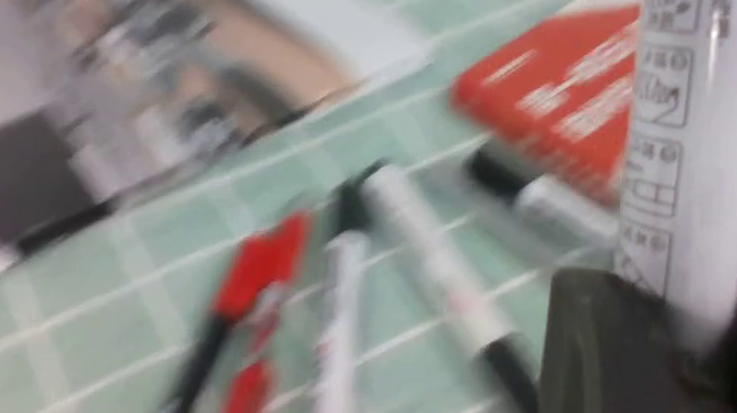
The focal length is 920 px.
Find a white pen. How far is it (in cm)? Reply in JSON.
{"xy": [485, 333], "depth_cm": 35.2}
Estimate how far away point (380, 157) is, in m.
0.444
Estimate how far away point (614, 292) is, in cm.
10.6
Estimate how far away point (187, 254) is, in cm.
40.0
